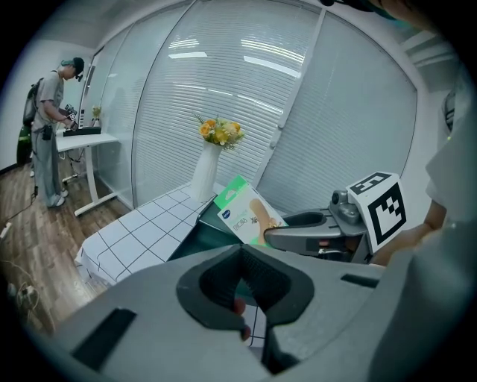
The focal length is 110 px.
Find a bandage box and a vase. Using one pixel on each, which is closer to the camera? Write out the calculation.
Bandage box: pixel (246, 213), depth ≈ 16.7 cm
Vase: pixel (201, 191), depth ≈ 43.1 cm
Compare the depths: 16.7 < 43.1
Answer: bandage box
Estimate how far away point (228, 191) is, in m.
0.18
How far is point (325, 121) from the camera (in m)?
0.47
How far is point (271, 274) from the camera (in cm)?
6.5
